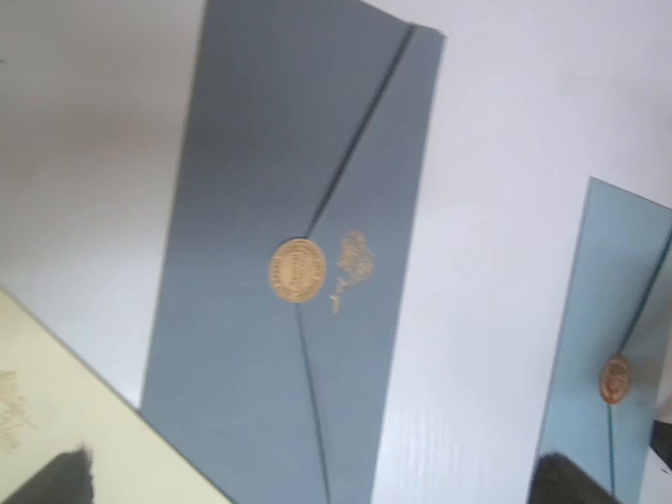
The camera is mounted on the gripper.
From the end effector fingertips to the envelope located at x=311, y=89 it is 13.8 centimeters.
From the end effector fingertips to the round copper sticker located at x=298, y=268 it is 10.2 centimeters.
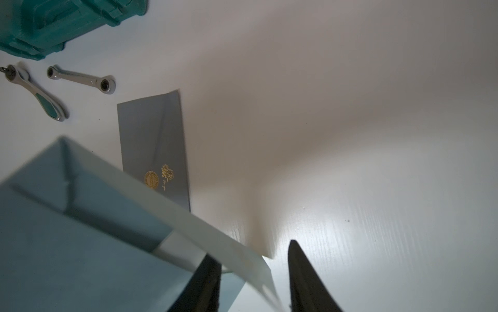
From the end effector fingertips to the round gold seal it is 21.7 centimeters.
